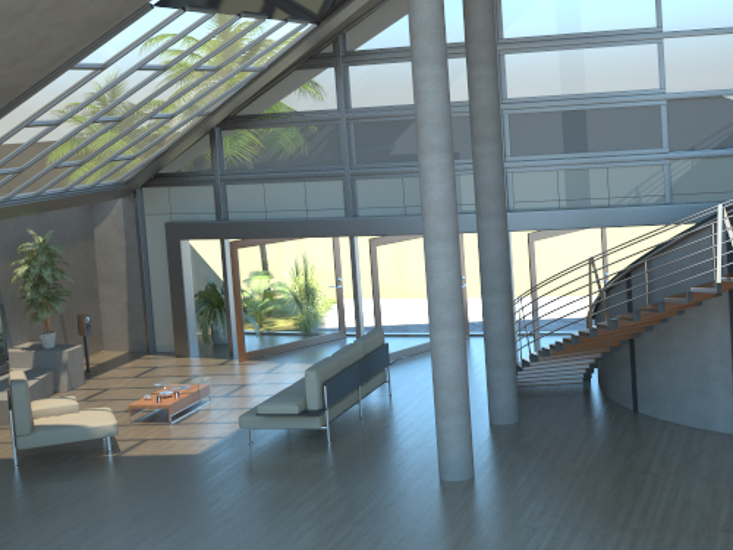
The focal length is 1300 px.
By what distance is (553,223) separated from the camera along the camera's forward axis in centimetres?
1921

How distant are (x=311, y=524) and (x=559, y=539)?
250 cm

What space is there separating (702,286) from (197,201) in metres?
10.7

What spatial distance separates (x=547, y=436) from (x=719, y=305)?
2533mm

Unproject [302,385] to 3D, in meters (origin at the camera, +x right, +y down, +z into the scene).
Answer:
(-0.84, 1.45, 17.44)

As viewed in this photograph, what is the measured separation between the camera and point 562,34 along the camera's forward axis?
19.0 metres

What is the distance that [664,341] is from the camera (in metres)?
15.3

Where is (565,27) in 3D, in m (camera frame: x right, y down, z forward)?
(2.95, -3.68, 19.02)

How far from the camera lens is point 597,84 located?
1900 centimetres

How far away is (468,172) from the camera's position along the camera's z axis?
1980 cm

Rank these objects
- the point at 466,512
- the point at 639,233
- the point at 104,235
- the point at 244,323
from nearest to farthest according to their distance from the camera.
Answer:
the point at 466,512 → the point at 244,323 → the point at 104,235 → the point at 639,233

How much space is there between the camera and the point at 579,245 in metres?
20.2

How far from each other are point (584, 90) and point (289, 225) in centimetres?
516

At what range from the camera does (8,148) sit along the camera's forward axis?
53.6 ft

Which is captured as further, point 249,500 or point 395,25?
point 395,25

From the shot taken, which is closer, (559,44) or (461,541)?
(461,541)

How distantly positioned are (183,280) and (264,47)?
16.7 feet

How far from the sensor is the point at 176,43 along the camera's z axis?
52.3 feet

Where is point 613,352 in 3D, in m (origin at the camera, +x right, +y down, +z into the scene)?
(3.16, 1.00, 16.53)

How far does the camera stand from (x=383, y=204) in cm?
2039

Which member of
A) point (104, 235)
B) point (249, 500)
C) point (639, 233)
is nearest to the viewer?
point (249, 500)

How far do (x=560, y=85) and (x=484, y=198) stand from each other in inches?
167

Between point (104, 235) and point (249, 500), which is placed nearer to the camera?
point (249, 500)
